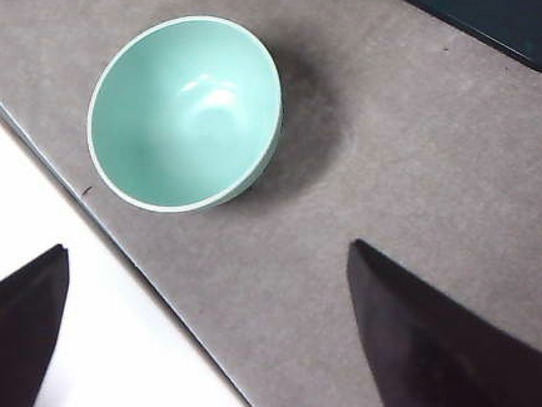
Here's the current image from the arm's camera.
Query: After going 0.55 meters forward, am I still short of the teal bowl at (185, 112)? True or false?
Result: false
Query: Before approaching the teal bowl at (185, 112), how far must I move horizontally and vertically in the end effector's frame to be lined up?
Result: left by 0.015 meters, down by 0.058 meters
